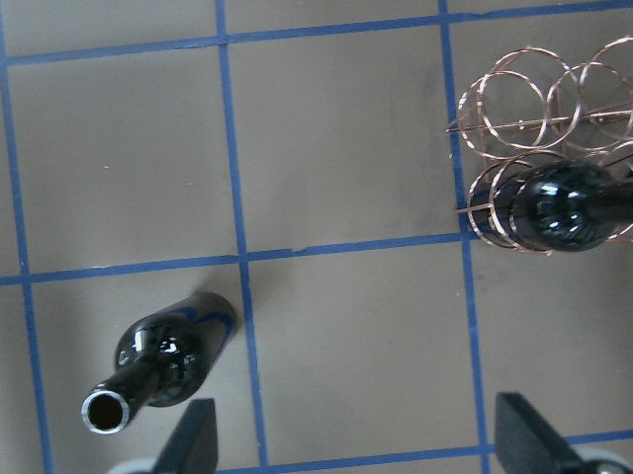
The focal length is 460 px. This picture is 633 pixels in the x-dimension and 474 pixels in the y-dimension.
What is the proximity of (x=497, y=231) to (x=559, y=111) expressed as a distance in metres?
0.180

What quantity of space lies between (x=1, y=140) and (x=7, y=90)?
56 mm

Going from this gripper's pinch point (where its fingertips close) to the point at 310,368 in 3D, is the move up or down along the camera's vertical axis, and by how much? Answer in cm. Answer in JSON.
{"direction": "down", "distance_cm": 8.9}

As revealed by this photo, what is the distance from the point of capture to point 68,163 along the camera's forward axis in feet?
1.636

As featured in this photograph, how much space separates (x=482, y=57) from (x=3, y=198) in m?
0.545

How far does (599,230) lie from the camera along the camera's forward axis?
32.0 centimetres

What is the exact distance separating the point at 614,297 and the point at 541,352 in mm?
100

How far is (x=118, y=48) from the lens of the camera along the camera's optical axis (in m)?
0.496

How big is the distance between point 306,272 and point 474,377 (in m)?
0.218

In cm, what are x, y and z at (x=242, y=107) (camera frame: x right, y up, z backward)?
(-8.7, 13.8, -49.7)

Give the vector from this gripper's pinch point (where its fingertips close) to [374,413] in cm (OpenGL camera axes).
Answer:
(4.6, -13.8, -34.4)

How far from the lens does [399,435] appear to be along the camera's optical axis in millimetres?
504

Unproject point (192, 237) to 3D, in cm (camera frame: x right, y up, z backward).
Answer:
(-14.2, -0.4, -50.0)

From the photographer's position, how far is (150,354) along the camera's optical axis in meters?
0.328

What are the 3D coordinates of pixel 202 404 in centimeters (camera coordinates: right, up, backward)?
(-3.7, -5.2, -13.9)

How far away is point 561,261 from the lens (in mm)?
500

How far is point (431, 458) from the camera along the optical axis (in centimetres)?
50.4

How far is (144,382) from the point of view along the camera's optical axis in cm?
28.7

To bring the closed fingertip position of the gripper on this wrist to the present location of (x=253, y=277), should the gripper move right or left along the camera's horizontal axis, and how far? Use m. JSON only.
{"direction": "left", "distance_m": 0.086}

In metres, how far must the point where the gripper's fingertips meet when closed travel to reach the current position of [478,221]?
0.333

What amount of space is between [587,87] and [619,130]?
59 millimetres

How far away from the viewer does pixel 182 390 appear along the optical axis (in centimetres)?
33.3
